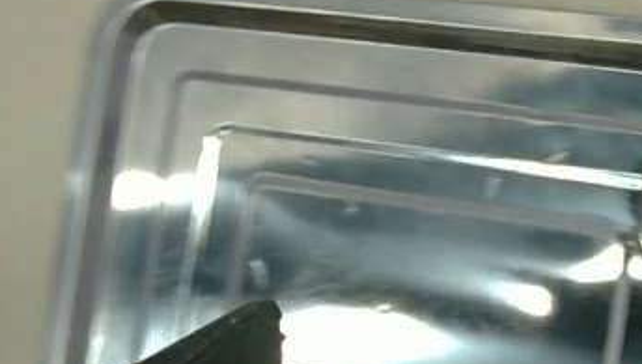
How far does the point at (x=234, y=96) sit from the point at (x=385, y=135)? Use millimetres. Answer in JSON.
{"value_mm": 76}
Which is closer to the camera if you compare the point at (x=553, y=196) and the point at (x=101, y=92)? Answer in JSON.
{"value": "point at (x=553, y=196)"}
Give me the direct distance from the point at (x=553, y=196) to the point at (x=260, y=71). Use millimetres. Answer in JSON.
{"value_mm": 148}
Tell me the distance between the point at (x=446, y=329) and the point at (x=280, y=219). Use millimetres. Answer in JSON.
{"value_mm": 92}
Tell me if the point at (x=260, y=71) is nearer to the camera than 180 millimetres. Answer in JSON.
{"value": false}
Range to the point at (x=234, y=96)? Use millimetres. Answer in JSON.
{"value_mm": 396}
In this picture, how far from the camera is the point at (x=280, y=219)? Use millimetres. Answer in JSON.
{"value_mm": 383}
